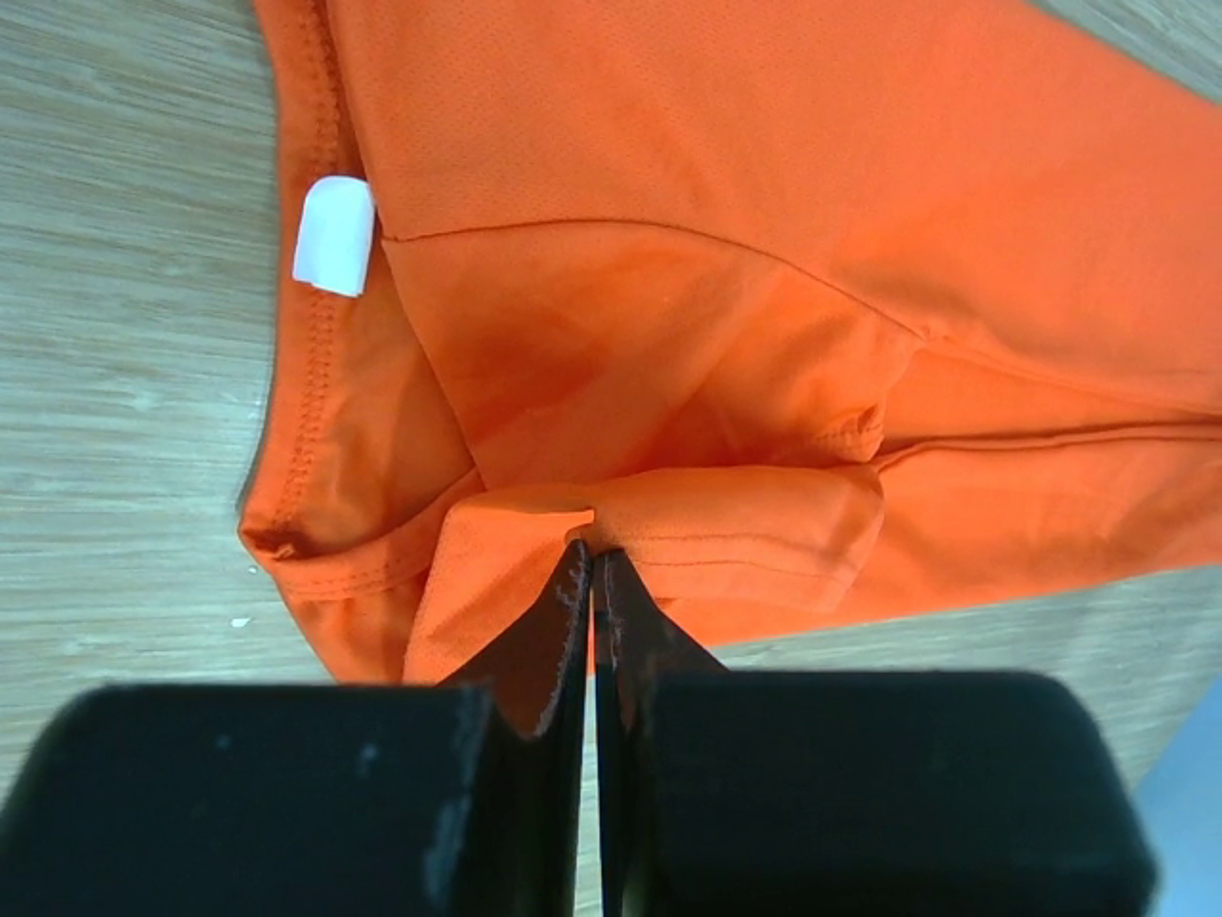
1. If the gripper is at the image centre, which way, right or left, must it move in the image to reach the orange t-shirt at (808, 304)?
Right.
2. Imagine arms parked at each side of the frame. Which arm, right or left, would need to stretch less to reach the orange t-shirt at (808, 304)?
Right.
